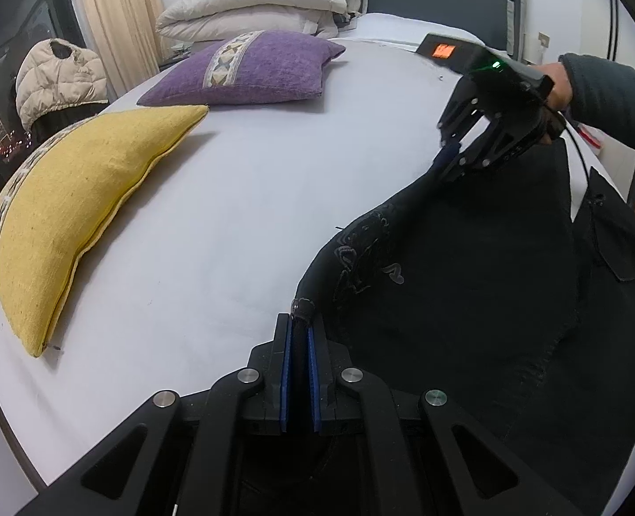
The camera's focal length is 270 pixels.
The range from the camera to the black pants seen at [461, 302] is 18.6 cm.
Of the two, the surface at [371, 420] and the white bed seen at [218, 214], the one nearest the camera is the surface at [371, 420].
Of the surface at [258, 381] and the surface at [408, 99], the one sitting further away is the surface at [408, 99].
